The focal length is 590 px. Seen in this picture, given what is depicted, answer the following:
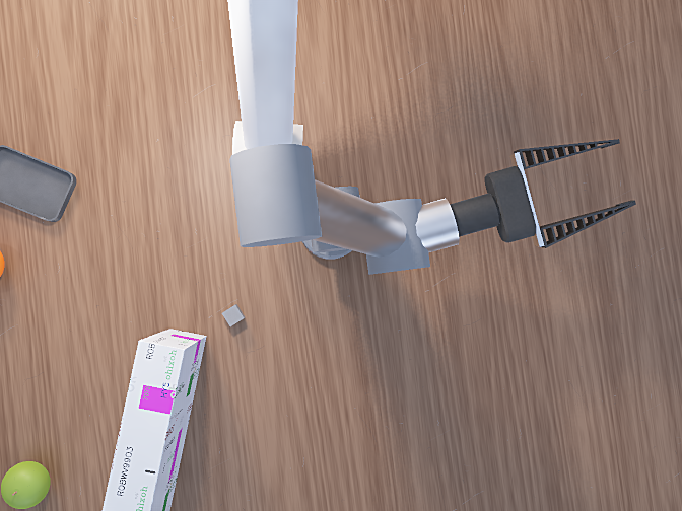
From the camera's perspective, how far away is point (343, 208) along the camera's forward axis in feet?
1.909

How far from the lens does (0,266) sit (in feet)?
2.819

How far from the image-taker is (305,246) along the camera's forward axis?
0.920 m

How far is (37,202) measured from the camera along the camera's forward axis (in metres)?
0.901

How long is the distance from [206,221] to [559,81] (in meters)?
0.618

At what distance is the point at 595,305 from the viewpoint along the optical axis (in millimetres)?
974

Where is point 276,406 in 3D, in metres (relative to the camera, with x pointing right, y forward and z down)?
(-0.101, 0.921, 0.236)

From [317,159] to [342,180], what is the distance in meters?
0.053

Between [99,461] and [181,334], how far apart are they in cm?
24.2

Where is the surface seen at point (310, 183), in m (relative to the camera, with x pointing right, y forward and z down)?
(-0.028, 0.527, -0.065)

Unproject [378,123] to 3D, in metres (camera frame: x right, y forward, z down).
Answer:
(0.059, 0.957, -0.213)

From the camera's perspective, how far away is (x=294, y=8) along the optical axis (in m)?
0.541

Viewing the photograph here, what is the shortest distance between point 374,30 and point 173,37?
0.326m

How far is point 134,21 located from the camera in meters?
0.931

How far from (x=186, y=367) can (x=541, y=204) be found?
24.04 inches

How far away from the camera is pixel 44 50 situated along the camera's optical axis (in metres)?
0.916

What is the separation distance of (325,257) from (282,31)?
41.6 centimetres

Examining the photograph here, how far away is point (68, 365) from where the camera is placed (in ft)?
2.939
